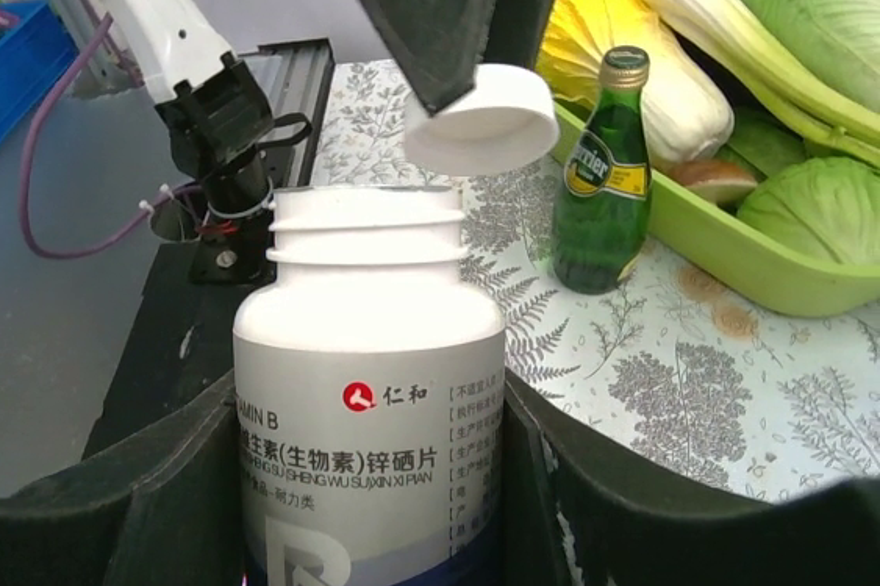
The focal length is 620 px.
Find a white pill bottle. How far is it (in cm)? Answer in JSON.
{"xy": [368, 444], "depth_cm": 9.4}
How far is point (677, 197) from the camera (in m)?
0.428
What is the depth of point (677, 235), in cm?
46.5
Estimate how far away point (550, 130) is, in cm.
15.4
